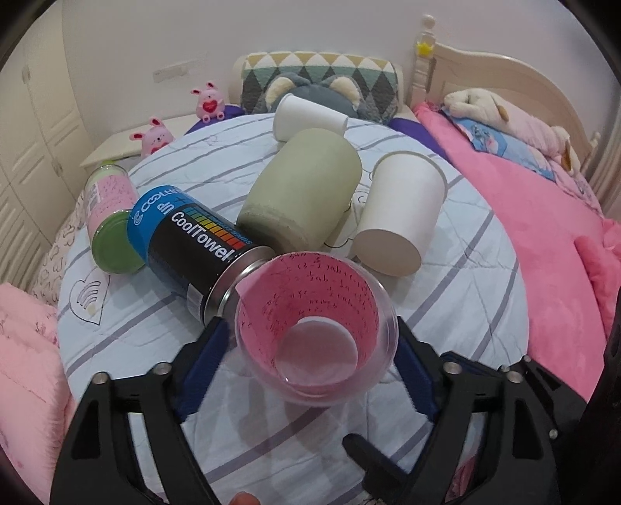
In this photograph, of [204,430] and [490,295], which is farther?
[490,295]

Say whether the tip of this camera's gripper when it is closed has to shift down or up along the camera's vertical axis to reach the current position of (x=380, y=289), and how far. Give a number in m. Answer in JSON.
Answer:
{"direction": "up", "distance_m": 0.020}

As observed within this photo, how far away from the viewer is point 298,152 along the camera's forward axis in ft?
0.559

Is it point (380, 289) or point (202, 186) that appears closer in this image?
point (380, 289)

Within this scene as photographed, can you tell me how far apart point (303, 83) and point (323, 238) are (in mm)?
838

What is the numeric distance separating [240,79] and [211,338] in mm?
1080

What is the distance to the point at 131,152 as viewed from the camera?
0.887 metres

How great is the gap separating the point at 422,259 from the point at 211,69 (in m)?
1.328

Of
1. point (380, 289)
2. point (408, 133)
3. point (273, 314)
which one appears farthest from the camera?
point (408, 133)

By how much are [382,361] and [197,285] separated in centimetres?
9.6

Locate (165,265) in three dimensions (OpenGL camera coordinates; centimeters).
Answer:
(-8.3, -0.6, -12.6)

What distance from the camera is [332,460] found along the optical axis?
0.328 ft

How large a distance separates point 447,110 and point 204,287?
1199 millimetres

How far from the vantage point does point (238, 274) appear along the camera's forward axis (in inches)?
4.70

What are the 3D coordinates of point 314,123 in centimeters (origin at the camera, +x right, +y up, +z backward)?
(1.2, 16.4, -26.7)

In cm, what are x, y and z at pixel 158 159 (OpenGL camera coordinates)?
(-22.6, 15.0, -30.0)

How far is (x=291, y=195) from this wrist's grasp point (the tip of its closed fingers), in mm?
78

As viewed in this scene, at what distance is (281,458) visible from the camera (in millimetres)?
101

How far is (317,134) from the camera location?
0.589 feet

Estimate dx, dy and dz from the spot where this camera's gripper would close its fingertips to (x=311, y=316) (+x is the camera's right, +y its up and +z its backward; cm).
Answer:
(0.5, -0.5, -2.4)

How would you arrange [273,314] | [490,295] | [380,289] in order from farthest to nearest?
[490,295] > [273,314] > [380,289]

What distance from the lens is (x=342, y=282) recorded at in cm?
11.9

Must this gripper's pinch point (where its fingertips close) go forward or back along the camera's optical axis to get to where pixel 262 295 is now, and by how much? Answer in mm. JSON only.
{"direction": "back", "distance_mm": 18}

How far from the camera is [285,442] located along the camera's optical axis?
10.8 cm

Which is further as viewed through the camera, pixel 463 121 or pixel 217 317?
pixel 463 121

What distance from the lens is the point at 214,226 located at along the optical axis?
0.436ft

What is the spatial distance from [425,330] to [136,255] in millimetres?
235
